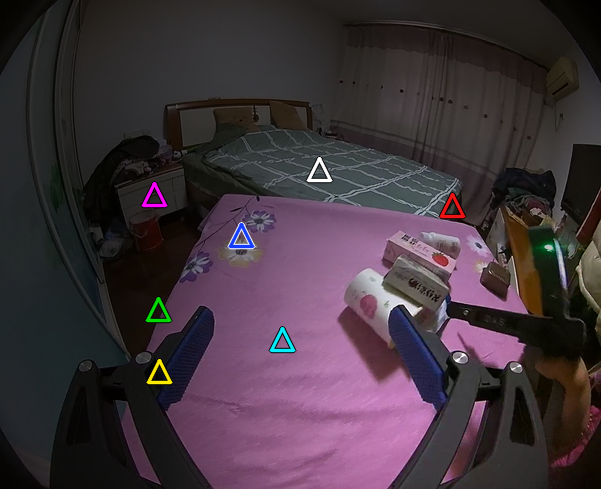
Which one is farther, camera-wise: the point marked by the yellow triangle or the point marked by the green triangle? the point marked by the green triangle
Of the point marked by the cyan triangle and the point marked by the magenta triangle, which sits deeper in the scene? the point marked by the magenta triangle
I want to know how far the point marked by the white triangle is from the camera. approx. 1.4 metres
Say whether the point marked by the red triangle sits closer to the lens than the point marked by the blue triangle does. nope
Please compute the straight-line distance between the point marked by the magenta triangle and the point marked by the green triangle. approx. 0.9 metres
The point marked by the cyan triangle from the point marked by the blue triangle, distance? approx. 0.2 metres
